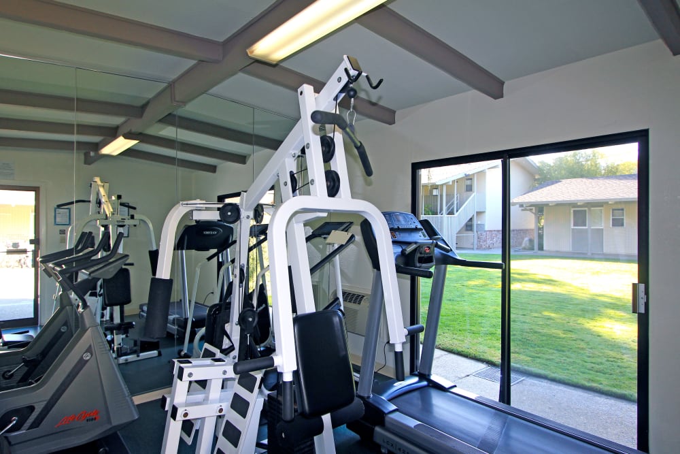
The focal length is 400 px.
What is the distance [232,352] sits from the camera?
7.79ft

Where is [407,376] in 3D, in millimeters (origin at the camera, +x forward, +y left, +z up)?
(3271, -558, -1233)

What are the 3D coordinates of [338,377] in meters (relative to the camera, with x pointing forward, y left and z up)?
(1.57, 0.00, -0.60)

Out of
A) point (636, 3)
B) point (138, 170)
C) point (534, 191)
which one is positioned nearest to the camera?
point (636, 3)

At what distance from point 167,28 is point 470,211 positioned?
286 cm

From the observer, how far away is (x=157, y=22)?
8.59ft

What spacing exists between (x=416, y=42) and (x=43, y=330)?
3405 mm

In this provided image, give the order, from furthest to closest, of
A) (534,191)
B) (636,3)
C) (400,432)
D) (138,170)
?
(138,170) > (534,191) > (400,432) > (636,3)

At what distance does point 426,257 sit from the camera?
2.74 meters

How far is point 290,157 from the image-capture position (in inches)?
76.9

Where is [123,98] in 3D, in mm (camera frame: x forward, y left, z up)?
(3770, 2057, 1220)

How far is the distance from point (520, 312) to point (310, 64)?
8.56 ft

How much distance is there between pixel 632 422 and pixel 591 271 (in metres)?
1.02

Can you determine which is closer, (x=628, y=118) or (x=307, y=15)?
(x=307, y=15)

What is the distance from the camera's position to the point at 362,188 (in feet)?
14.9

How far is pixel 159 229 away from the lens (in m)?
4.20

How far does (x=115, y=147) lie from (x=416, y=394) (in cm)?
359

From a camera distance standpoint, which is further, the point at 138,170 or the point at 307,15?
the point at 138,170

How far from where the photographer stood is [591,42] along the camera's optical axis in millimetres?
2551

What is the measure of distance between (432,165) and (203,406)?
2.84m

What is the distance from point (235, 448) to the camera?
6.99 ft

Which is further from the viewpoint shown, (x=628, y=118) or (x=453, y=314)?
(x=453, y=314)

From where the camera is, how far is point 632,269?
8.75 ft
